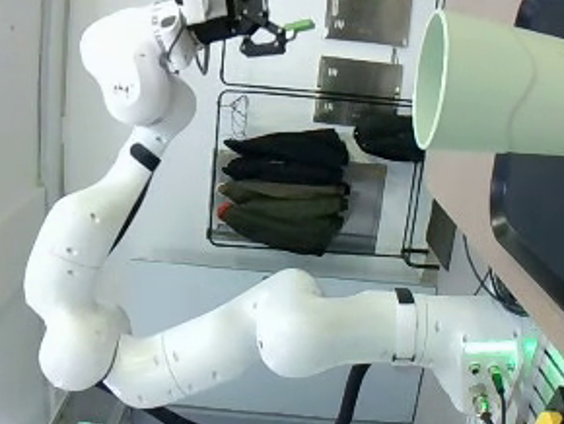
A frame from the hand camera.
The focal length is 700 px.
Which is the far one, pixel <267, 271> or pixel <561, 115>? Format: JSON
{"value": "pixel <267, 271>"}
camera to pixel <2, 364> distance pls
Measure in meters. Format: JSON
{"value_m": 4.14}
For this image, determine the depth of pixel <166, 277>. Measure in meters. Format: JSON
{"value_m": 4.49}
